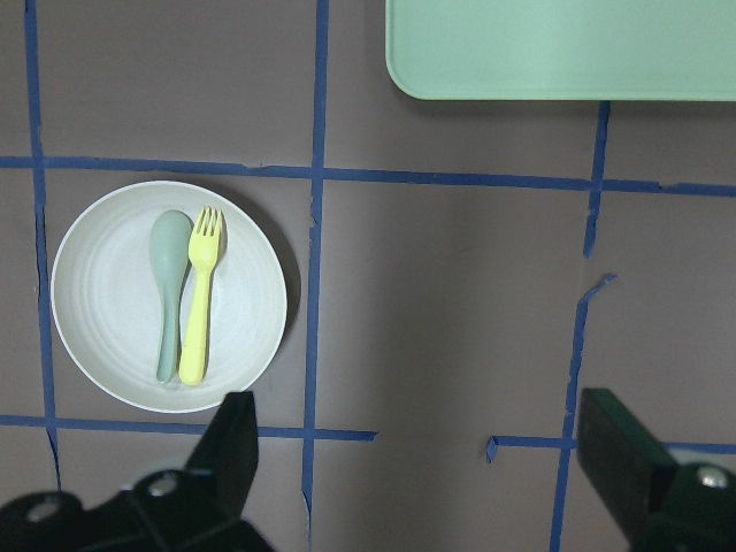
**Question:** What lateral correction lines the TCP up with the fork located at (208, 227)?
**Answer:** left: 16.0 centimeters

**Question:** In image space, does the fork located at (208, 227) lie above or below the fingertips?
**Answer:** above

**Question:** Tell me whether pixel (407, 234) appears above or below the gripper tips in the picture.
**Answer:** above

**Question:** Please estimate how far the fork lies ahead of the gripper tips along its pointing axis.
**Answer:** around 29.9 centimeters

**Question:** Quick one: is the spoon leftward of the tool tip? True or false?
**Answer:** true

